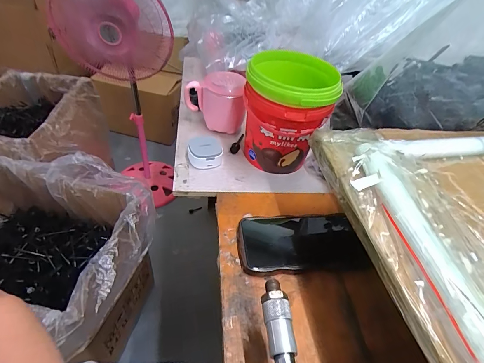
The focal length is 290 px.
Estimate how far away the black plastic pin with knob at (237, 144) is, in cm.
52.3
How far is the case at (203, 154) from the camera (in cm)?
47.9
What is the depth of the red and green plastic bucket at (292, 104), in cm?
46.3
